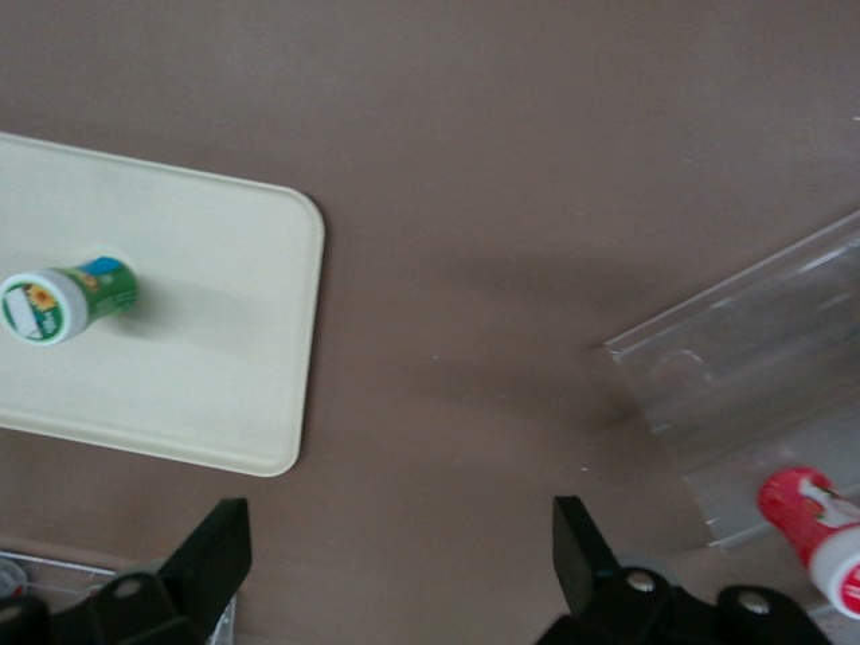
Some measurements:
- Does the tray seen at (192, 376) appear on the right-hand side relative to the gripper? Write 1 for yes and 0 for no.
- 0
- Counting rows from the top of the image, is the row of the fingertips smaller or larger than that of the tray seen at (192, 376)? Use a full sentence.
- The row number is larger for the fingertips.
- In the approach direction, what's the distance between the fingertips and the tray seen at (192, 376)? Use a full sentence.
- The forward distance from the fingertips along the tool axis to the tray seen at (192, 376) is 0.305 m.
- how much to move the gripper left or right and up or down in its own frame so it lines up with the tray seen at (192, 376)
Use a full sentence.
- Aligning the claw with the tray seen at (192, 376) in the gripper frame takes 0.211 m to the left and 0.034 m down.
